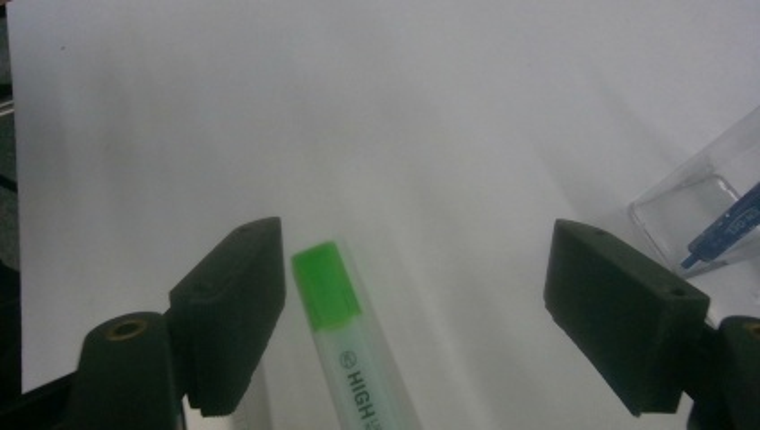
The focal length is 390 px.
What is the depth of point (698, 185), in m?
0.210
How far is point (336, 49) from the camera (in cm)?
26.1
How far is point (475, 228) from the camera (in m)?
0.207
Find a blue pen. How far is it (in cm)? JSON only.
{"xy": [737, 221], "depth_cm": 15.4}
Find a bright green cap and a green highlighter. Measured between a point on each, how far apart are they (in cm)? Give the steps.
Bright green cap: at (330, 303), depth ≈ 18.2 cm
Green highlighter: at (373, 405), depth ≈ 16.4 cm
Difference across the image ≈ 4.4 cm
Depth difference = 18.2 - 16.4 = 1.8 cm
Distance = √(difference across the image² + depth difference²) = √(4.4² + 1.8²) = 4.8 cm
